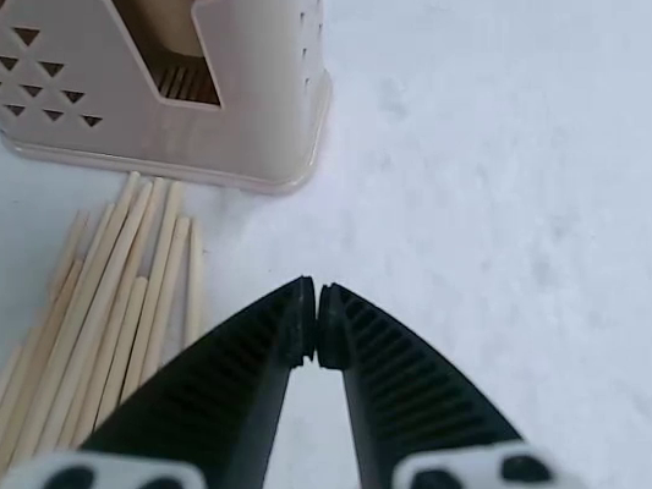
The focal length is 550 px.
How far would I have to move to get from the surface at x=237, y=319 to the surface at x=170, y=296 in a straight line, in m? 0.103
depth from camera for the surface at x=273, y=105
Answer in m. 0.181
Checking: how far is the surface at x=237, y=319 from my camera right now, in m? 0.120
Depth comparison between the surface at x=170, y=296 and the surface at x=141, y=438: which is farther? surface at x=170, y=296
Camera distance of the surface at x=482, y=20, in m? 0.260
Camera distance of the surface at x=185, y=59, in m? 0.168
What depth does the camera see the surface at x=608, y=385 at, in m? 0.197
